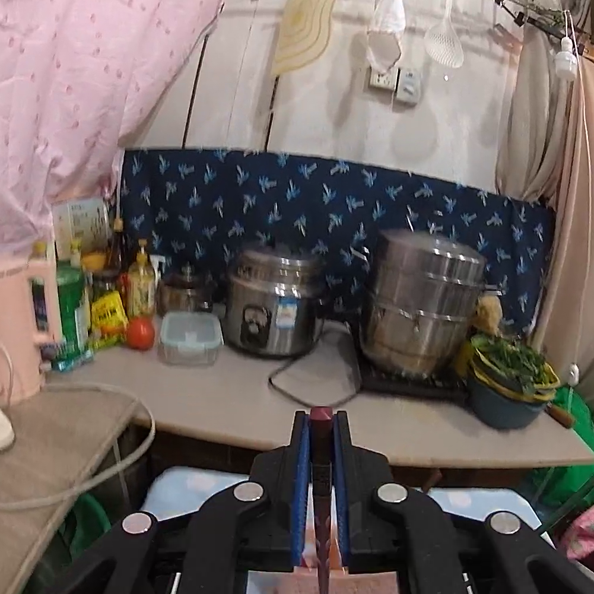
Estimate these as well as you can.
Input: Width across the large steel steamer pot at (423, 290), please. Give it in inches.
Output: I'd estimate 10.3 inches.
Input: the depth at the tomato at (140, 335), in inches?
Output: It's about 32.1 inches away.
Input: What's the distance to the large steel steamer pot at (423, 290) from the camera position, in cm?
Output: The depth is 76.0 centimeters.
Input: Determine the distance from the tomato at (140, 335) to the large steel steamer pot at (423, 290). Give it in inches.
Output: I get 26.5 inches.
